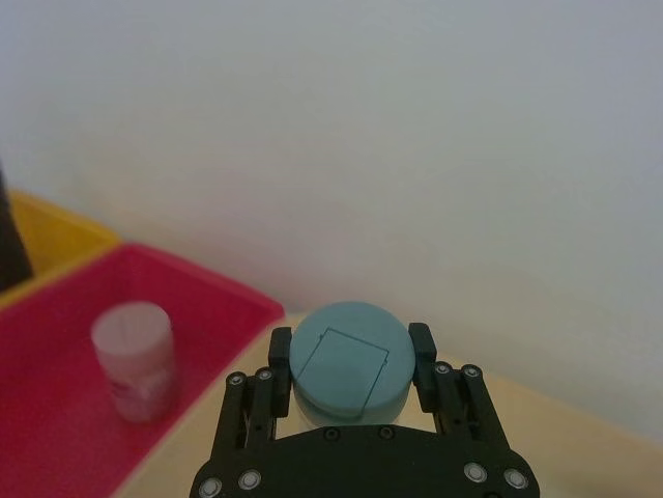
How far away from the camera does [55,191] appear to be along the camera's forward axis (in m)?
0.519

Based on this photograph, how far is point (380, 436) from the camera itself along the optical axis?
11.2cm

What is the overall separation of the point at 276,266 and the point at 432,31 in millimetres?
255

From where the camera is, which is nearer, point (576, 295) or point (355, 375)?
point (355, 375)

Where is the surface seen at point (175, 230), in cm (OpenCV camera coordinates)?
(-17.6, -2.0, 45.3)

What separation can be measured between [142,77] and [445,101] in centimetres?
28.2

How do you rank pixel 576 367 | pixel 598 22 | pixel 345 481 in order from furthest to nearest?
pixel 576 367 > pixel 598 22 > pixel 345 481

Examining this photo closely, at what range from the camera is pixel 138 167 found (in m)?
0.435

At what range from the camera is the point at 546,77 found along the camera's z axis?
24.6 cm

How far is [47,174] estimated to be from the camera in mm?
512

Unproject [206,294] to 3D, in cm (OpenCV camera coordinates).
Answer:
(-11.9, 4.2, 38.1)

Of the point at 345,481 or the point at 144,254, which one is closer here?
the point at 345,481

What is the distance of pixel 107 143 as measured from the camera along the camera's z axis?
17.30 inches

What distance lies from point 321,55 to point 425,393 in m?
0.250

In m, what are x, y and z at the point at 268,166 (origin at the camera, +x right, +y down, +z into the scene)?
(-0.058, -0.074, 0.364)

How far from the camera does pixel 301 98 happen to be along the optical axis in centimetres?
32.1

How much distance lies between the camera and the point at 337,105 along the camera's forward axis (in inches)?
12.24

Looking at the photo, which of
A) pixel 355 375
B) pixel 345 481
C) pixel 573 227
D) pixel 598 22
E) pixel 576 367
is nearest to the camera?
pixel 345 481

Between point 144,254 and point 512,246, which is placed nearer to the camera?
point 512,246

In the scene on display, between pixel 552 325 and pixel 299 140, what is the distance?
26.0 centimetres

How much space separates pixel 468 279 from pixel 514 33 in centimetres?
18.6

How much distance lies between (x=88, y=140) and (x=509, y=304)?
1.529 ft

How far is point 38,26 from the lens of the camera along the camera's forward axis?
1.327 feet
